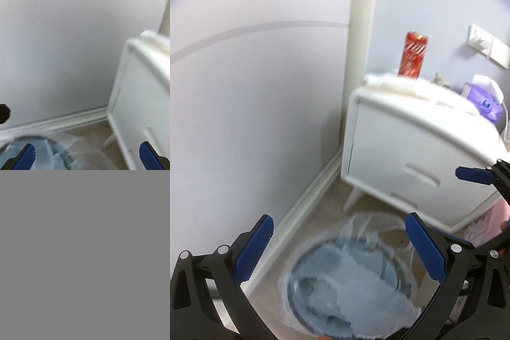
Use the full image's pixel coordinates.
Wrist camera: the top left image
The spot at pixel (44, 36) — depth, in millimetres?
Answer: 358 mm from the camera.
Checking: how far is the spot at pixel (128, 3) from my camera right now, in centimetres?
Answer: It's 34.2 cm away.
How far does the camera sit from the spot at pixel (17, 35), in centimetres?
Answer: Looks like 32.5 cm.
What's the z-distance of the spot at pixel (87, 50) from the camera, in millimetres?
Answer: I'd estimate 433 mm.
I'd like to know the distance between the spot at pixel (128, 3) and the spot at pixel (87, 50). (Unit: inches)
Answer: Approximately 8.5 in.
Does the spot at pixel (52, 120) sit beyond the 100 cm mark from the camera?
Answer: No
